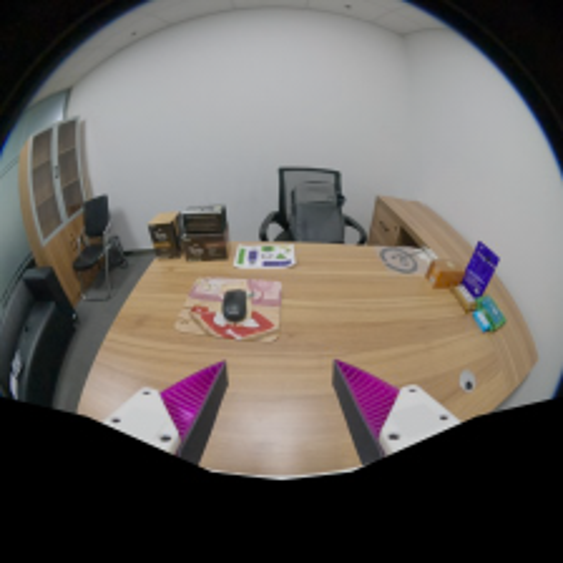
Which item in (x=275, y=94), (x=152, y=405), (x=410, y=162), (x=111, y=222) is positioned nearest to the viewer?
(x=152, y=405)

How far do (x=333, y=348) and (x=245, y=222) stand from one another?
165.7cm

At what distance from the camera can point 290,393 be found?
384 millimetres

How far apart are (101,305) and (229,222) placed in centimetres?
145.9

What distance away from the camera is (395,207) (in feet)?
3.988

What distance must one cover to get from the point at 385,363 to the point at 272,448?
0.986 ft

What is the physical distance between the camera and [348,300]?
1.917 feet

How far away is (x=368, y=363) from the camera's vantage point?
1.417 feet

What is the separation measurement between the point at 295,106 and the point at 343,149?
51.9 centimetres

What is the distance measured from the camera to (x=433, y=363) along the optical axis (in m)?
0.412

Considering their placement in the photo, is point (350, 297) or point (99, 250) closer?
point (350, 297)

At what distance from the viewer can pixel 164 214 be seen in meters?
0.667

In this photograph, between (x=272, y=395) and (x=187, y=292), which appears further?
(x=187, y=292)

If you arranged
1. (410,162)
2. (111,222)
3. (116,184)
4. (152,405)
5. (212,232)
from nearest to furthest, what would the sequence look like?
(152,405), (212,232), (410,162), (116,184), (111,222)

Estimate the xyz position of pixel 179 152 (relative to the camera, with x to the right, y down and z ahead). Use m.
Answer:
(-0.863, -1.085, 1.473)

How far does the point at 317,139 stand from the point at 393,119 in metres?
0.705

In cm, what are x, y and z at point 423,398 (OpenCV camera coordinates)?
(7.3, 6.1, 8.3)

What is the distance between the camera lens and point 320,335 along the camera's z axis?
0.494 meters

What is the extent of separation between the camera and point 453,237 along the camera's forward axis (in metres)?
0.966

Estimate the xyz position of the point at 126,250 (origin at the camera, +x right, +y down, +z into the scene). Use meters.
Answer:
(-1.774, -0.350, 2.040)

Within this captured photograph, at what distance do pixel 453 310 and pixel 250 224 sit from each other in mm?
1729

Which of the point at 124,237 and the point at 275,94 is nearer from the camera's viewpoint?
the point at 275,94

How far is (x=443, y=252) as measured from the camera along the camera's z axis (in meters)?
0.815
